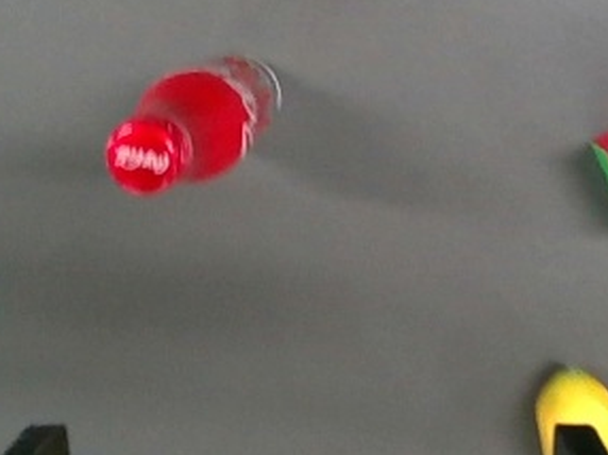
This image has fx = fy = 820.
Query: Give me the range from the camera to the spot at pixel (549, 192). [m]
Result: 0.474 meters
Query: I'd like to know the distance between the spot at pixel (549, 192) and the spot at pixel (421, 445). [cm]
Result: 17.8 centimeters
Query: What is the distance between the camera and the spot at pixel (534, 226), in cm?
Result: 48.1 centimeters
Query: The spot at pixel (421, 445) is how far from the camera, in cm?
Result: 52.1 centimeters
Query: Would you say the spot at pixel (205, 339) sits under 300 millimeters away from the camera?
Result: no
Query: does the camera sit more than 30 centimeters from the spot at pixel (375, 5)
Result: yes
